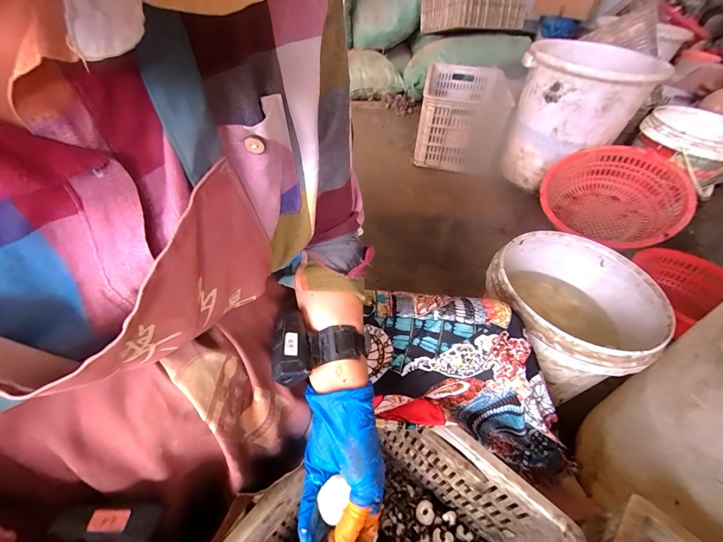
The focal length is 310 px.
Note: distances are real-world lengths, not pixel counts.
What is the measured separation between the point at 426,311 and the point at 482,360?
95 millimetres

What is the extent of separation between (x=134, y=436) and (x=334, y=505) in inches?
7.06

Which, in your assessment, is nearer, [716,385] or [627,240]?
[716,385]

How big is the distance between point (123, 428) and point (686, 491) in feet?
2.135

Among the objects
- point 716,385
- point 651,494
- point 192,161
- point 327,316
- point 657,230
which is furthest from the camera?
point 657,230

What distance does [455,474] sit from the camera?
48.5 cm

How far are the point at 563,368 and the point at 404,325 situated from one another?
0.326 metres

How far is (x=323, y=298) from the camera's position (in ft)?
1.093

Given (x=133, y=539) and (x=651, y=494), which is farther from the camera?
(x=651, y=494)

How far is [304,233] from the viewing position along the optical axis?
0.276m

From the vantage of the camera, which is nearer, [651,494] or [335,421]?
[335,421]

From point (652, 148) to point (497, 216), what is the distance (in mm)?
563

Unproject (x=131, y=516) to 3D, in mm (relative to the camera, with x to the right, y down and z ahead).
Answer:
(-179, 191, 243)

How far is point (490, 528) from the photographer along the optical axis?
1.639 ft

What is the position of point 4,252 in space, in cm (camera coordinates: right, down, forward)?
(-16.3, -0.9, 14.3)

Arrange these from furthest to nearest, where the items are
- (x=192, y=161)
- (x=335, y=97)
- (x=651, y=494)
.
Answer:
(x=651, y=494), (x=335, y=97), (x=192, y=161)

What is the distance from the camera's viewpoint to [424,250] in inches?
45.07

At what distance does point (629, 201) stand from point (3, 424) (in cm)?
162.8

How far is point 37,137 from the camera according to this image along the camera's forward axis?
0.130 m

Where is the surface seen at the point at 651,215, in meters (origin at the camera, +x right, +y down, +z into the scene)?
(1.027, -0.197, 1.109)

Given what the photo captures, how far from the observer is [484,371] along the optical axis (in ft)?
1.384

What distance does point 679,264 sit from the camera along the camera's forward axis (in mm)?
961

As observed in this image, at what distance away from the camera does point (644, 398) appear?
0.497 meters
